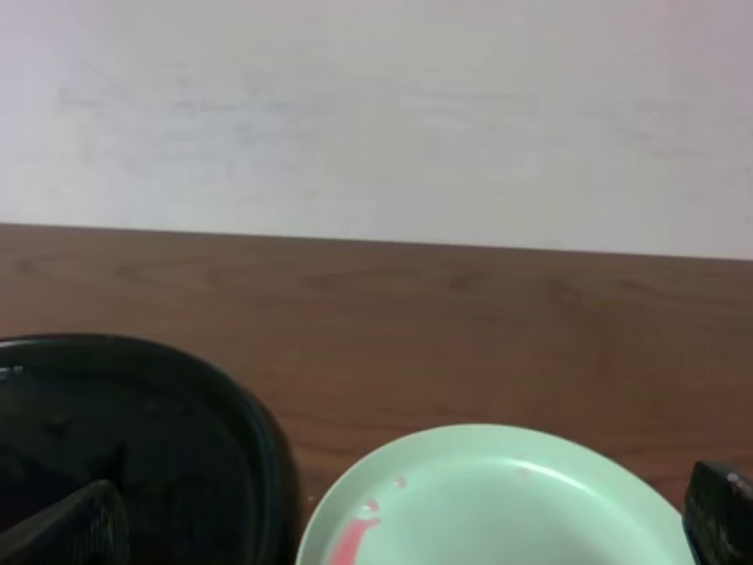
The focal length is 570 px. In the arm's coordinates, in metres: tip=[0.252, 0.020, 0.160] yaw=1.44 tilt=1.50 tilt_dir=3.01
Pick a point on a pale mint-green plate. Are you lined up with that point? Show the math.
Pale mint-green plate: pixel (499, 534)
Going straight down, the gripper lands: below the picture
Error right in the picture ≈ 0.057 m
Error up in the picture ≈ 0.135 m
Picture right, in the arm's axes = (cos(yaw), sin(yaw)) = (cos(1.44), sin(1.44)) = (0.130, 0.991)
Picture up, in the arm's axes = (-sin(yaw), cos(yaw)) = (-0.991, 0.130)
Move = error right * picture right + error up * picture up = 0.057 * (0.130, 0.991) + 0.135 * (-0.991, 0.130) = (-0.126, 0.074) m
Goal = tip + move = (0.252, 0.020) + (-0.126, 0.074) = (0.126, 0.094) m
Length of the move = sqrt((-0.126)^2 + 0.074^2) = 0.146 m
Lined up (within 0.02 m)? 0.146 >= 0.02, so no
